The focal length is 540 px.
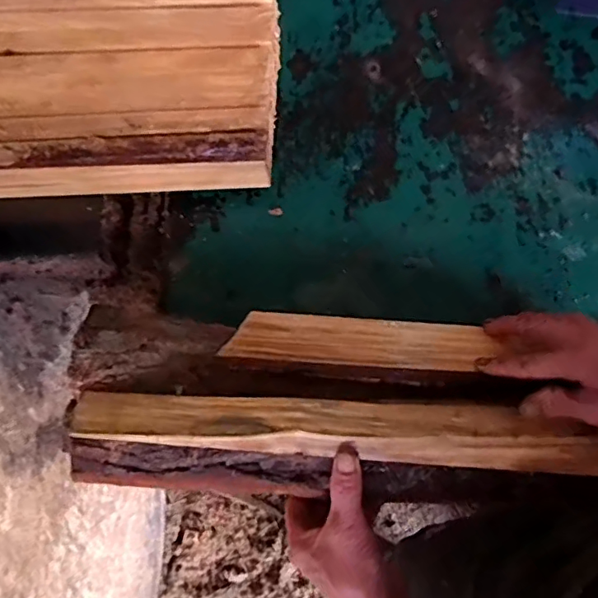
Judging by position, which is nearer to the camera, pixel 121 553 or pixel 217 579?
pixel 121 553

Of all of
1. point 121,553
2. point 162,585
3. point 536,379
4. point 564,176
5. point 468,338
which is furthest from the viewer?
point 162,585

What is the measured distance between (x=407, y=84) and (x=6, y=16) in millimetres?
386

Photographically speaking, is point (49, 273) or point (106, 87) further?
point (49, 273)

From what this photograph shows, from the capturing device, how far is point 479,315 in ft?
1.666

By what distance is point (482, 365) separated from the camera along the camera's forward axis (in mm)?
447

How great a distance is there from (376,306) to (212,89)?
0.802ft

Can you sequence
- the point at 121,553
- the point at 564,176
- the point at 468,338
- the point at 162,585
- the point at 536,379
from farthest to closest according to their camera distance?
the point at 162,585 > the point at 121,553 > the point at 564,176 > the point at 468,338 > the point at 536,379

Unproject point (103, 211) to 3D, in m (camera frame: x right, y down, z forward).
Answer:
(-0.192, -0.086, 0.541)

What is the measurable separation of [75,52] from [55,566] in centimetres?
63.3

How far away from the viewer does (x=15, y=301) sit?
0.593m

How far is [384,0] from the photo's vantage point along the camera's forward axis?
1.961 feet

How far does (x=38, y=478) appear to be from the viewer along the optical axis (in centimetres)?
68.6

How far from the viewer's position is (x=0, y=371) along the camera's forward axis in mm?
611

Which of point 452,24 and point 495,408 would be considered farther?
point 452,24

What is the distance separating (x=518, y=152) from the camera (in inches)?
21.68

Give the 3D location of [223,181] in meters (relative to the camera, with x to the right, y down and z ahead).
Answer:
(-0.071, -0.111, 0.520)

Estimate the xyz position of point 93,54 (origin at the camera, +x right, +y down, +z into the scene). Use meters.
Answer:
(-0.180, -0.214, 0.489)

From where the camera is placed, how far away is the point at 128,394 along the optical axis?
1.450 ft

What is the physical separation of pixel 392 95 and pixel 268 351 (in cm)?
30.6

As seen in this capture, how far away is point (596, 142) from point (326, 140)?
27.6 centimetres

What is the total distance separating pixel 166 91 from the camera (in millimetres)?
483

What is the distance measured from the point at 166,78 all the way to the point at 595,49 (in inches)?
17.61
